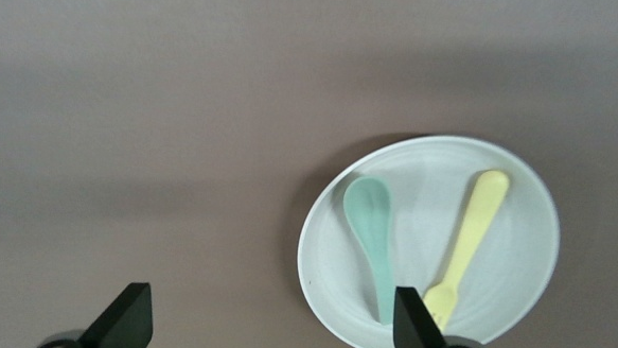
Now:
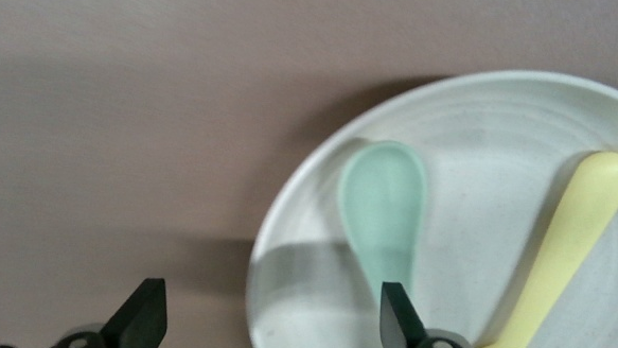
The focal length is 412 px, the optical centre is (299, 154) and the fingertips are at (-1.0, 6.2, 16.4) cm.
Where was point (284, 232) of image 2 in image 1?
[314, 225]
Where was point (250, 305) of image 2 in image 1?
[299, 271]
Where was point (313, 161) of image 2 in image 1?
[328, 187]
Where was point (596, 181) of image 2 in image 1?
[489, 187]
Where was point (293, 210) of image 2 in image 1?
[318, 213]
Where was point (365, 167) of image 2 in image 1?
[358, 190]
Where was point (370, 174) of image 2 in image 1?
[361, 194]
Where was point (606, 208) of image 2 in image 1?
[496, 201]
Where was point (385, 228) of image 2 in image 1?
[371, 220]
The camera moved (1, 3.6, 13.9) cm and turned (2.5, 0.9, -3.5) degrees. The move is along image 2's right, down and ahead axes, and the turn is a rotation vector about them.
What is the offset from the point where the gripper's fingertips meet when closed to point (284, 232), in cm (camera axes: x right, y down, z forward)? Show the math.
Match in image 1: (314, 225)
Lens distortion: small
Without the rotation = (314, 225) rotated by (-2.5, -0.9, 3.5) degrees = (303, 244)
Disparity in x = 303 - 284 = 19 px
Pixels from centre = 303 - 299 = 4 px
Depth = (focal length * move right - pixels from centre * move ahead) / disparity = (412 * 1 - 4 * 13.9) / 19 = (412 - 55.6) / 19 = 356.4 / 19 = 18.8 cm
Right of the camera = (x - centre x) * depth / focal length = (284 - 299) * 18.8 / 412 = -0.7 cm
Down from the camera = (y - centre y) * depth / focal length = (232 - 154) * 18.8 / 412 = 3.6 cm
Offset = (right, down, depth) - fingertips = (-0.7, 3.6, 18.8) - (-1.0, 6.2, 16.4) = (0.3, -2.6, 2.4) cm
Between the fingers? no
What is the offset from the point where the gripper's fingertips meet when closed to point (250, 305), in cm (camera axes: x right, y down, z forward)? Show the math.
Match in image 1: (299, 271)
Lens distortion: small
Without the rotation = (299, 271) rotated by (-2.5, -0.9, 3.5) degrees = (285, 290)
Disparity in x = 285 - 250 = 35 px
Pixels from centre = 285 - 299 = -14 px
Depth = (focal length * move right - pixels from centre * move ahead) / disparity = (412 * 1 - (-14) * 13.9) / 35 = (412 - (-194.6)) / 35 = 606.6 / 35 = 17.3 cm
Right of the camera = (x - centre x) * depth / focal length = (250 - 299) * 17.3 / 412 = -2.1 cm
Down from the camera = (y - centre y) * depth / focal length = (305 - 154) * 17.3 / 412 = 6.3 cm
Offset = (right, down, depth) - fingertips = (-2.1, 6.3, 17.3) - (-1.0, 6.2, 16.4) = (-1.1, 0.1, 0.9) cm
Between the fingers? maybe
